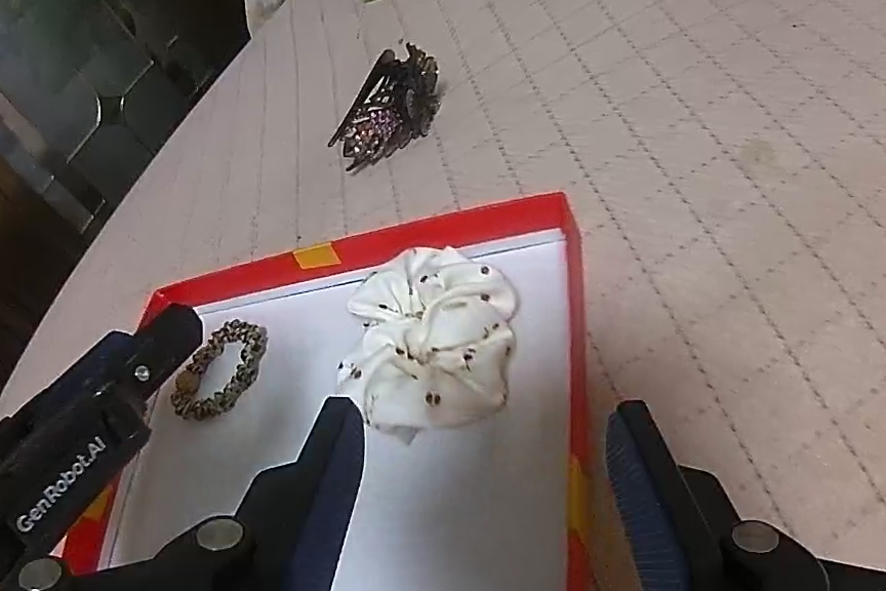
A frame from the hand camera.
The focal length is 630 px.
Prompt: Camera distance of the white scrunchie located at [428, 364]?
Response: 0.234 meters.

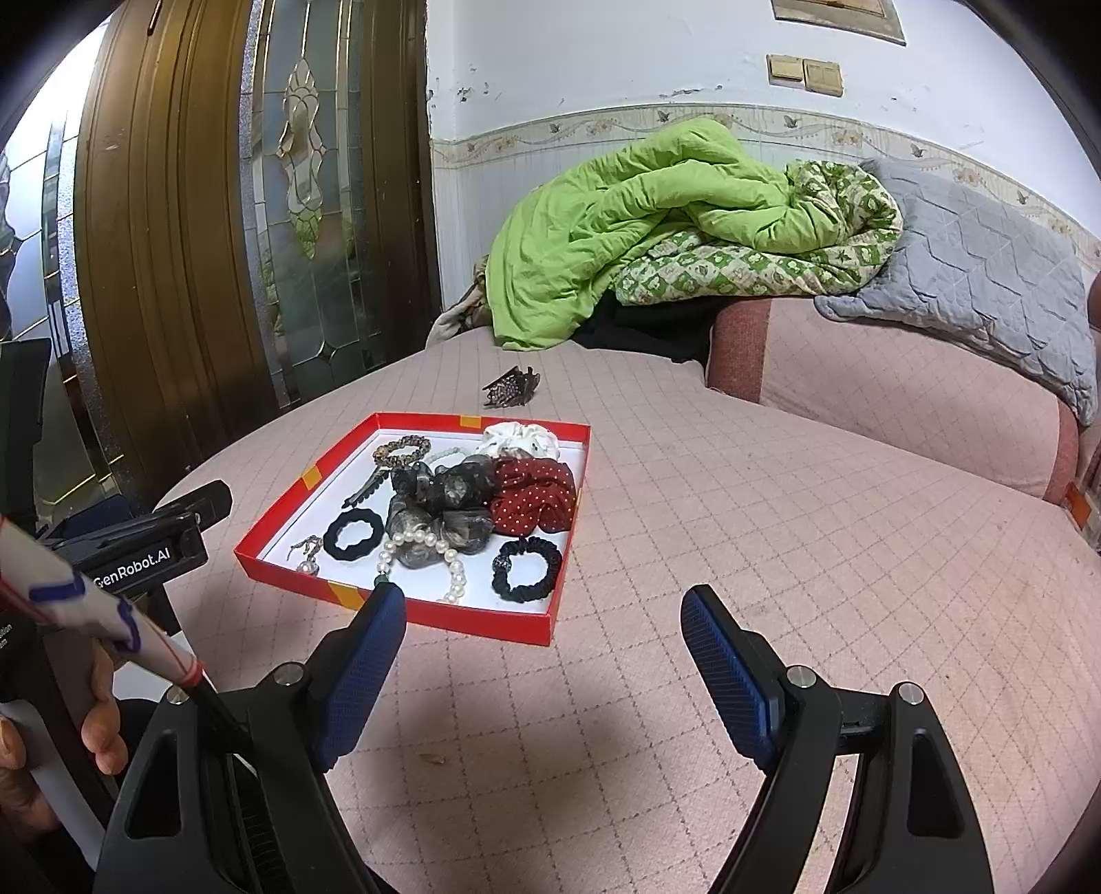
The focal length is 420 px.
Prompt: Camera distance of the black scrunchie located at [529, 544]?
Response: 0.314 meters.

